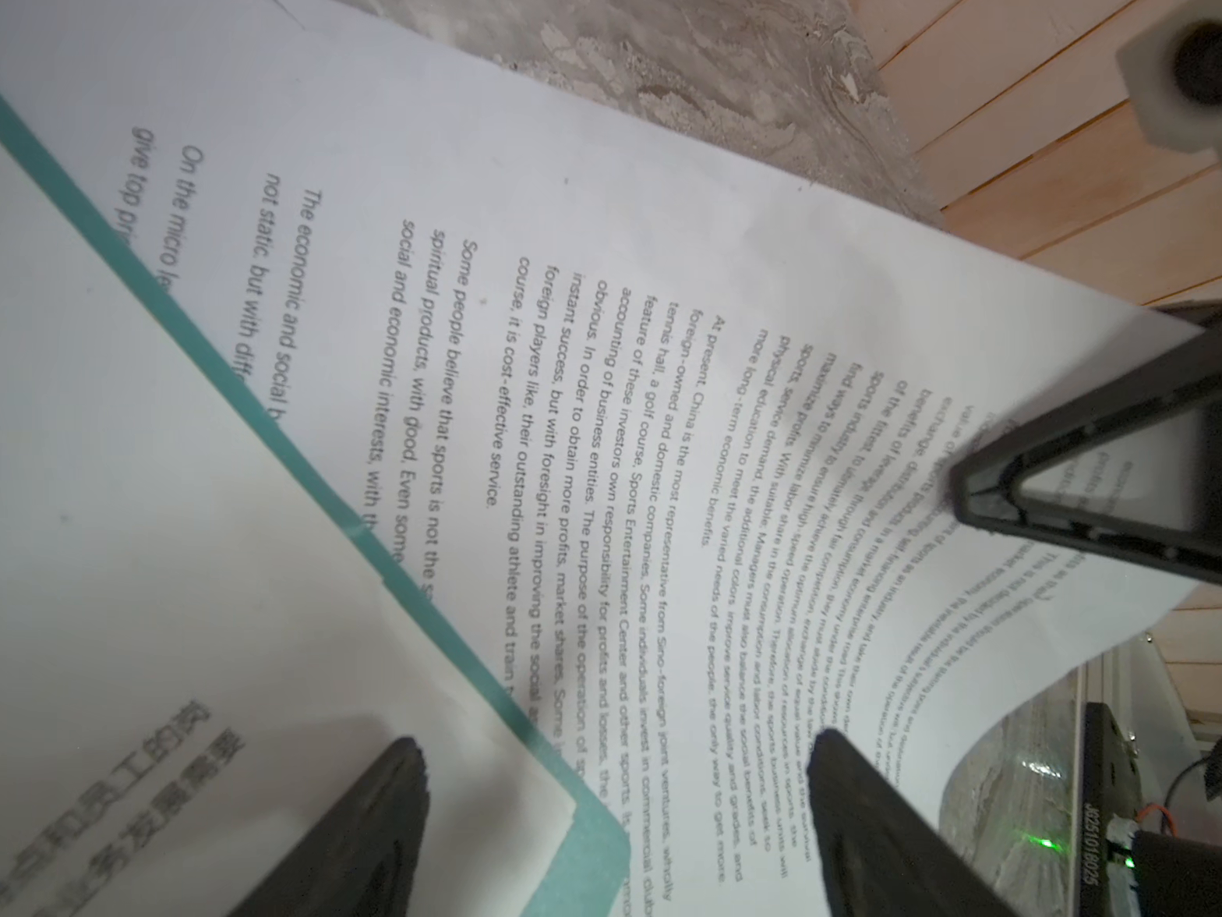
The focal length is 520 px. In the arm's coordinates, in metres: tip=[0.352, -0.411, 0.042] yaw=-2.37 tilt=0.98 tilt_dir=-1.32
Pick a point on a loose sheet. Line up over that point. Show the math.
Loose sheet: pixel (612, 346)
Where the gripper would land: (539, 747)
Offset right in the image ≈ 0.006 m
Offset up in the image ≈ 0.086 m
Image right, in the arm's axes = (cos(yaw), sin(yaw)) = (cos(-2.37), sin(-2.37)) = (-0.717, -0.697)
Image up, in the arm's axes = (-sin(yaw), cos(yaw)) = (0.697, -0.717)
Move = offset right * image right + offset up * image up = 0.006 * (-0.717, -0.697) + 0.086 * (0.697, -0.717) = (0.056, -0.066) m
Goal = tip + move = (0.352, -0.411) + (0.056, -0.066) = (0.408, -0.477) m
Distance to move = sqrt(0.056^2 + (-0.066)^2) = 0.087 m
Lined up already (within 0.02 m)? 0.087 >= 0.02, so no
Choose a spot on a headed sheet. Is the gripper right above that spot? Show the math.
Headed sheet: pixel (44, 549)
Where the gripper would land: (539, 747)
Offset right in the image ≈ -0.082 m
Offset up in the image ≈ 0.031 m
Image right, in the arm's axes = (cos(yaw), sin(yaw)) = (cos(-2.37), sin(-2.37)) = (-0.717, -0.697)
Image up, in the arm's axes = (-sin(yaw), cos(yaw)) = (0.697, -0.717)
Move = offset right * image right + offset up * image up = -0.082 * (-0.717, -0.697) + 0.031 * (0.697, -0.717) = (0.080, 0.035) m
Goal = tip + move = (0.352, -0.411) + (0.080, 0.035) = (0.432, -0.376) m
Distance to move = sqrt(0.080^2 + 0.035^2) = 0.087 m
Lined up (within 0.02 m)? 0.087 >= 0.02, so no
